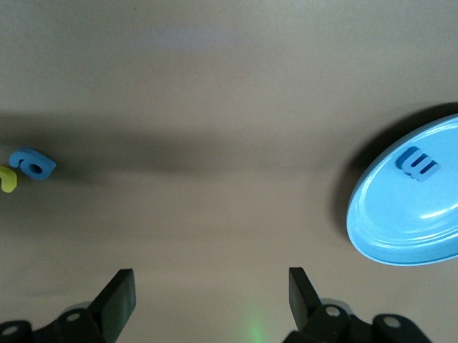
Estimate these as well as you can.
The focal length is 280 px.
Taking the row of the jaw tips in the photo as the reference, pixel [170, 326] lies below it.
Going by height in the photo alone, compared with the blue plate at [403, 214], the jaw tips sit lower.
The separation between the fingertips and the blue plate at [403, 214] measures 24.9 centimeters.
